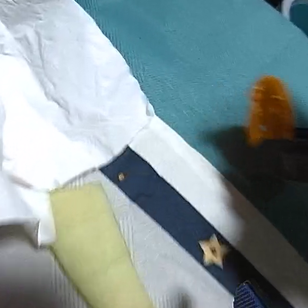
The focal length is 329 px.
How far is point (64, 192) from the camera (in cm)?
15.2
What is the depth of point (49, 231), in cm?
14.1
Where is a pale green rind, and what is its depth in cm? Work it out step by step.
Position in the image: (102, 260)
Opposite edges: (74, 288), (132, 261)
Span in the image = √((132 - 74)² + (288 - 261)²) = 64 px
Actual span ≈ 3.0 cm
Distance = focal length × actual span / span in the image = 329 × 3.0 / 64 = 15.4 cm
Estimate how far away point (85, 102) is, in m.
0.166
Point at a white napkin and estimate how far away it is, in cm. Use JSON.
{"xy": [38, 84], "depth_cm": 17.4}
